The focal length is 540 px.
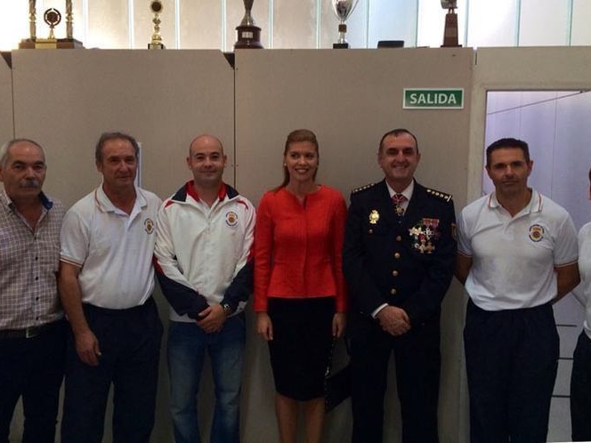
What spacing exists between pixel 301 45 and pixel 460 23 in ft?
4.17

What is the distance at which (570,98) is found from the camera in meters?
4.67

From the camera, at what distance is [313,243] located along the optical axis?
2561 mm

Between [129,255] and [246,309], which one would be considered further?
[246,309]

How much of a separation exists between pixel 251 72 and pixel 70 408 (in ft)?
6.08

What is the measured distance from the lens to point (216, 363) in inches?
105

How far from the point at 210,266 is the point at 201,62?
3.69 ft

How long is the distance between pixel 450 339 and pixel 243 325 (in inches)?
44.0

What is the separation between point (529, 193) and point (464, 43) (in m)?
1.87

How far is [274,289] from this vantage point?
2.59 metres

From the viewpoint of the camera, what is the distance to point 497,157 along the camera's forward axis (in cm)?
235

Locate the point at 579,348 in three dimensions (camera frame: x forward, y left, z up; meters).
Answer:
(2.17, -1.15, -0.51)

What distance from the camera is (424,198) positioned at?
8.43ft

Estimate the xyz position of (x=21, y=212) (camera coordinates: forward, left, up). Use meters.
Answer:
(2.39, 1.19, 0.04)

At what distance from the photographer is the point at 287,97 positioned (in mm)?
2880

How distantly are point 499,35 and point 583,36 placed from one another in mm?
620

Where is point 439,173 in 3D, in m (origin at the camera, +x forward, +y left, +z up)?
(2.84, -0.76, 0.26)

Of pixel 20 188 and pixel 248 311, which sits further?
pixel 248 311

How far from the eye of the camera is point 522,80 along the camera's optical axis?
2.75m

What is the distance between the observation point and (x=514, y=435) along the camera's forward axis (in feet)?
7.91
